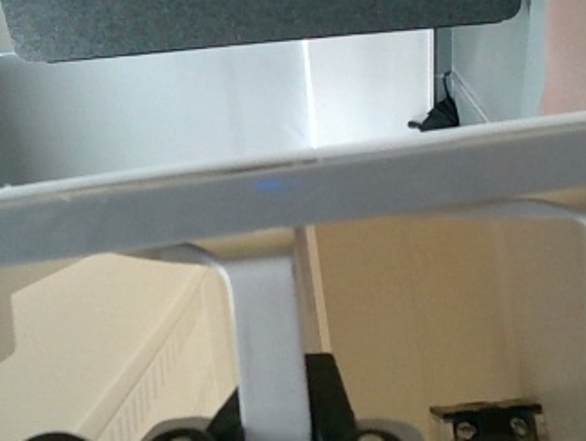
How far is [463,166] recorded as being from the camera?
117mm

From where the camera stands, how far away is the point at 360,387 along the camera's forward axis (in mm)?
146

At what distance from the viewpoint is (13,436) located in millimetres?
160

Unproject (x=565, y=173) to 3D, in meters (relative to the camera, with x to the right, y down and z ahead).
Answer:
(0.047, -0.008, 0.117)

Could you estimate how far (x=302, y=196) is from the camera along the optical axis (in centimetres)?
11.8

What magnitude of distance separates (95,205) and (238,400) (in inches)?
1.85

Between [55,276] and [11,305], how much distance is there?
0.035 meters

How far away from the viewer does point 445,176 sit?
11.7 centimetres

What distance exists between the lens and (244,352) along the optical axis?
127 millimetres

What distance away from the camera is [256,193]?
0.388 ft

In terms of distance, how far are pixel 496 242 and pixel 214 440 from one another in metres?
0.131

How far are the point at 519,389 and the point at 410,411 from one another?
0.126ft

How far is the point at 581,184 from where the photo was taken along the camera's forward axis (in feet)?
0.387

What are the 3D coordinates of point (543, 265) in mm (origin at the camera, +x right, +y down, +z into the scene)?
(62, 11, 171)

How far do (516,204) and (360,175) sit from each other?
0.033 meters

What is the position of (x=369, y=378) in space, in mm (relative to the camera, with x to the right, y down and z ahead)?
(26, 54, 245)

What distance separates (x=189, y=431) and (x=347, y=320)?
0.127 m

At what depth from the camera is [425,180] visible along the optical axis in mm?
117
